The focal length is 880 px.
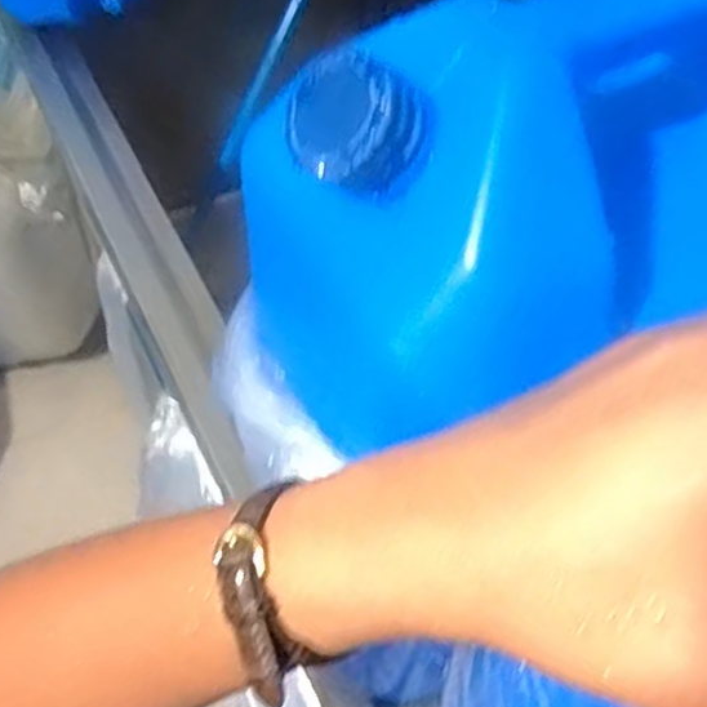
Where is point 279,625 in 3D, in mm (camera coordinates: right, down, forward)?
(-20, 71, 227)

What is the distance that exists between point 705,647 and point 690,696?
1.1 cm

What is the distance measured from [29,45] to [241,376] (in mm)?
769

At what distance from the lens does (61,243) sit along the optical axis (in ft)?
4.625

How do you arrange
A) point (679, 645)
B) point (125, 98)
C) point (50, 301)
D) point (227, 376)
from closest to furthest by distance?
1. point (679, 645)
2. point (227, 376)
3. point (125, 98)
4. point (50, 301)

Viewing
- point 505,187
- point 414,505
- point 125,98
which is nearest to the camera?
point 414,505

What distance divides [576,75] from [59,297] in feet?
4.542

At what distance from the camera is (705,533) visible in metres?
0.186

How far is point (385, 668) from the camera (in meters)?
0.535

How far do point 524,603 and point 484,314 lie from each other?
102mm

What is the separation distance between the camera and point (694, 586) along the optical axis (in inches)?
7.36

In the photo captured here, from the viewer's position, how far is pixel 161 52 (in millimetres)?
1076

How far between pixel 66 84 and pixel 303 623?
0.821m

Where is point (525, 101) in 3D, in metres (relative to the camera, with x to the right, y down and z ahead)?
(0.049, -0.074, 0.269)

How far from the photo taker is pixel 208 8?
3.499 feet

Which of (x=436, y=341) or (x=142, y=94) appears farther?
(x=142, y=94)

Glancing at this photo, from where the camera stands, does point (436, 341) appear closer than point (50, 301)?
Yes

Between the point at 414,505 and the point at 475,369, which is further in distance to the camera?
the point at 475,369

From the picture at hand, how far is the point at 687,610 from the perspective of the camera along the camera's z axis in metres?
0.187

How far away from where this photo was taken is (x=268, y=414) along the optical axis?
367mm

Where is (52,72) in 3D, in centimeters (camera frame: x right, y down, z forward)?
(-33.0, -30.7, 93.6)

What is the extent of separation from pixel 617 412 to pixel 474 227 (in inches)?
3.51

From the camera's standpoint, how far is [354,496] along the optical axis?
23.1cm
